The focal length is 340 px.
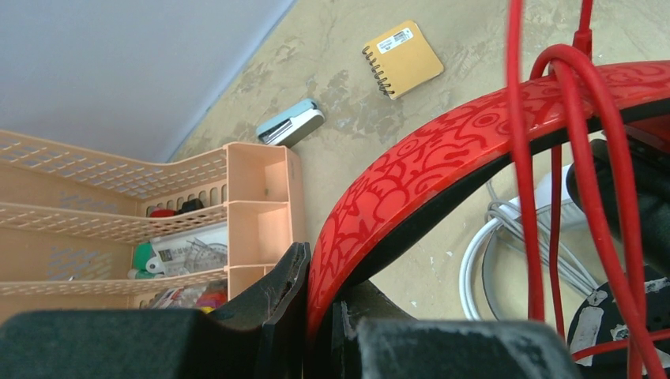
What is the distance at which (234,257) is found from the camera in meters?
0.408

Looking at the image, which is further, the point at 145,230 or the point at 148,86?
the point at 148,86

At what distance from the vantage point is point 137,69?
51.5 centimetres

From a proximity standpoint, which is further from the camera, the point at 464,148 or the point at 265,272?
the point at 265,272

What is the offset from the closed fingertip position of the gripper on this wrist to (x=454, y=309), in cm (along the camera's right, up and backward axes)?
(13.6, -10.5, -22.9)

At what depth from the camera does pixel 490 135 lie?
72 mm

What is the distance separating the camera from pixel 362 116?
48.7 centimetres

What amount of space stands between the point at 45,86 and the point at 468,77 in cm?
56.5

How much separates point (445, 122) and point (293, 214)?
1.229ft

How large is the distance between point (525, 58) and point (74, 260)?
66.6 cm

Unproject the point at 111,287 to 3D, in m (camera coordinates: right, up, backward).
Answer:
(-0.301, -0.125, -0.443)

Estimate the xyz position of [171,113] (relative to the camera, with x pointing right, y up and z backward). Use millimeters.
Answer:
(-297, 140, -595)

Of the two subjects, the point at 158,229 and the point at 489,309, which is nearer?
the point at 489,309

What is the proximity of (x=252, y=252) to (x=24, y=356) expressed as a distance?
0.427 metres

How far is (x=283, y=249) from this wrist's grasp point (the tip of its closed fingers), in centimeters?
31.0

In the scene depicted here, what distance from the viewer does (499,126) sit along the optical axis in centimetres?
7.3

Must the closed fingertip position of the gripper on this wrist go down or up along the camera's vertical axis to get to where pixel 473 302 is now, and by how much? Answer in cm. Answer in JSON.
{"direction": "down", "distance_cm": 9.2}

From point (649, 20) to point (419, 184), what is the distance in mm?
491

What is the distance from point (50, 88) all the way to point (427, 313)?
1.875 ft

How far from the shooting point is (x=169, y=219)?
453 mm

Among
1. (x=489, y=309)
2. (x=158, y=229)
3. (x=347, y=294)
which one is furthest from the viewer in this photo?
(x=158, y=229)

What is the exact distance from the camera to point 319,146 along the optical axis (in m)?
0.501

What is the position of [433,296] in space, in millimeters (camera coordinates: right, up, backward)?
(107, -119, -389)

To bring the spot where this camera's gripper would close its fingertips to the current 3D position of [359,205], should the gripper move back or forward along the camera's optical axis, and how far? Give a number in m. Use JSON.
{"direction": "back", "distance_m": 0.063}

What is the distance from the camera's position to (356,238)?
79 millimetres

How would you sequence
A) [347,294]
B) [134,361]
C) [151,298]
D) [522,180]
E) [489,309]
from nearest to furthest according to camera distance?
[134,361] < [522,180] < [347,294] < [489,309] < [151,298]

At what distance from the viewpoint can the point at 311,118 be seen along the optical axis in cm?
48.8
